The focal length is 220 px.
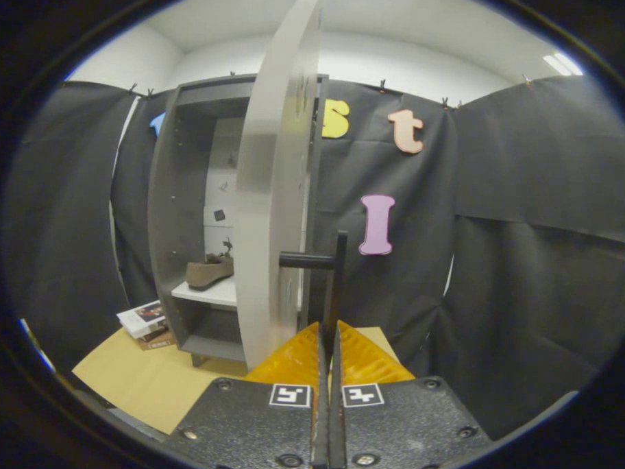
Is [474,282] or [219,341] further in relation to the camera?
[474,282]

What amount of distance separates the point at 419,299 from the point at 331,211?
698 millimetres

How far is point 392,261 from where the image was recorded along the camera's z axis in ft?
3.366

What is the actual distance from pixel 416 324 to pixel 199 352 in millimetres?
1072

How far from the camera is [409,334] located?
105.9cm

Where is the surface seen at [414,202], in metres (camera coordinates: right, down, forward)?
(0.491, -0.181, 0.997)

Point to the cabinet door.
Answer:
[274, 194]

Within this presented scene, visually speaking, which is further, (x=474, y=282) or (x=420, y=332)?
(x=420, y=332)

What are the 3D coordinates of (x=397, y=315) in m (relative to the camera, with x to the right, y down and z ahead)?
(0.450, 0.490, 1.063)

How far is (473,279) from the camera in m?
0.819

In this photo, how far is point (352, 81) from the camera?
0.956m

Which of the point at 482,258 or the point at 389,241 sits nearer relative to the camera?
the point at 482,258

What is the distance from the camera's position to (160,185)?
1.481ft

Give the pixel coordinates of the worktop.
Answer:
[154, 382]

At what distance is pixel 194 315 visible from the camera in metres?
0.633

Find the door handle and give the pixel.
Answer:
(334, 282)

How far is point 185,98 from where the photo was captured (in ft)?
1.309

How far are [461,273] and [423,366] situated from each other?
2.399 ft

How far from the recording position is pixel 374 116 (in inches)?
37.95

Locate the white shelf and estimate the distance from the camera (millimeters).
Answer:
[208,294], 520 millimeters

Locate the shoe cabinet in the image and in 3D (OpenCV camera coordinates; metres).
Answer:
(175, 214), at (-0.382, -0.068, 0.540)

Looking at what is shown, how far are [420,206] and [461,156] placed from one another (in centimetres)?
39.7
